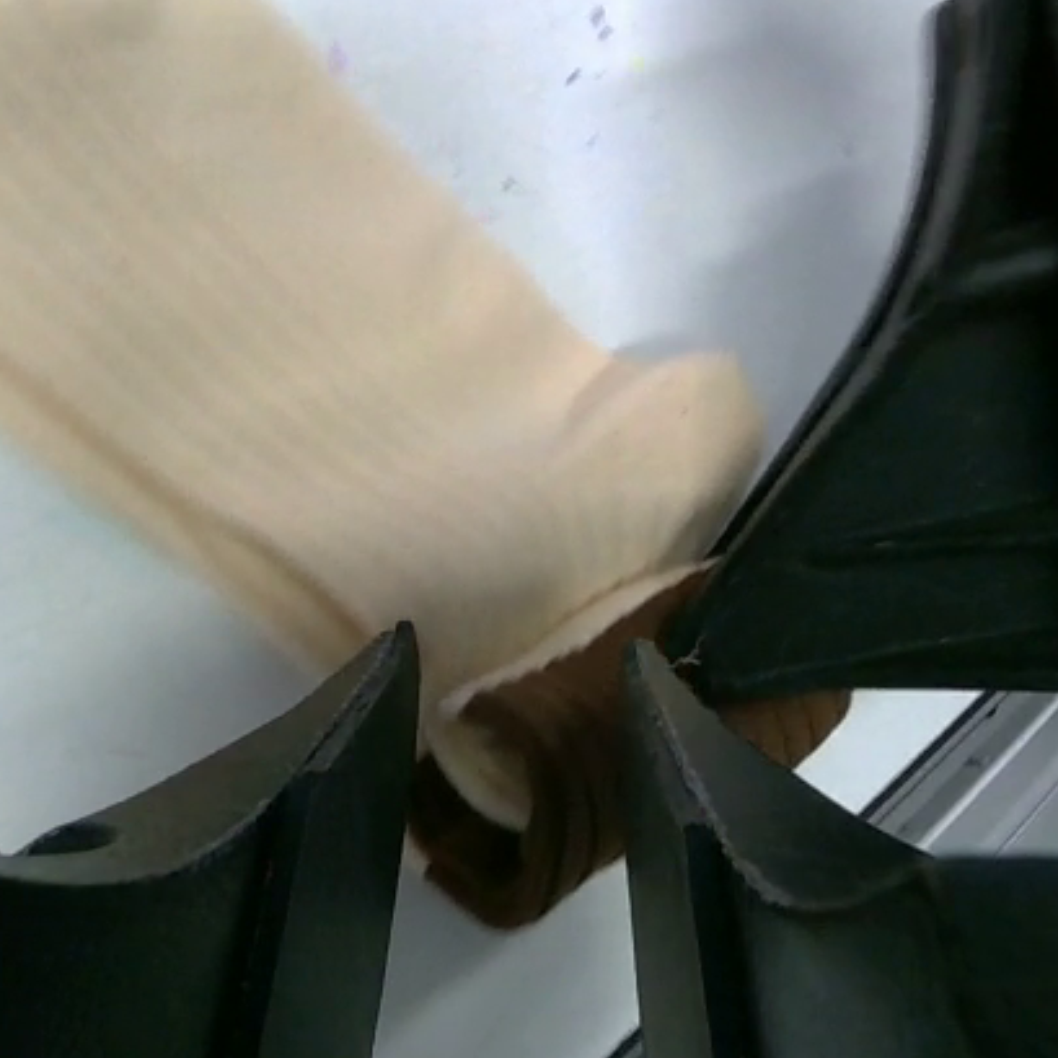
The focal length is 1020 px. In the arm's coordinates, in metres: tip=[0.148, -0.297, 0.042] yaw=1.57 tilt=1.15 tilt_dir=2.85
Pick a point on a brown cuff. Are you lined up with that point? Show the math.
Brown cuff: at (557, 715)
Spot straight below the gripper: (448, 666)
Error right in the picture ≈ 0.013 m
Error up in the picture ≈ -0.008 m
Picture right, in the arm's axes = (cos(yaw), sin(yaw)) = (cos(1.57), sin(1.57)) = (0.001, 1.000)
Picture up, in the arm's axes = (-sin(yaw), cos(yaw)) = (-1.000, 0.001)
Move = error right · picture right + error up · picture up = 0.013 · (0.001, 1.000) + (-0.008) · (-1.000, 0.001) = (0.008, 0.013) m
New position = tip + move = (0.148, -0.297) + (0.008, 0.013) = (0.156, -0.284) m
Length of the move = √(0.008² + 0.013²) = 0.015 m
Lined up (within 0.02 m)? 0.015 < 0.02, so yes
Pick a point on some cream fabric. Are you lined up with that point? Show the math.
Cream fabric: at (91, 184)
Spot straight below the gripper: (448, 666)
Error right in the picture ≈ -0.060 m
Error up in the picture ≈ 0.072 m
Picture right, in the arm's axes = (cos(yaw), sin(yaw)) = (cos(1.57), sin(1.57)) = (0.001, 1.000)
Picture up, in the arm's axes = (-sin(yaw), cos(yaw)) = (-1.000, 0.001)
Move = error right · picture right + error up · picture up = -0.060 · (0.001, 1.000) + 0.072 · (-1.000, 0.001) = (-0.072, -0.060) m
New position = tip + move = (0.148, -0.297) + (-0.072, -0.060) = (0.076, -0.357) m
Length of the move = √((-0.072)² + (-0.060)²) = 0.094 m
Lined up (within 0.02 m)? 0.094 ≥ 0.02, so no
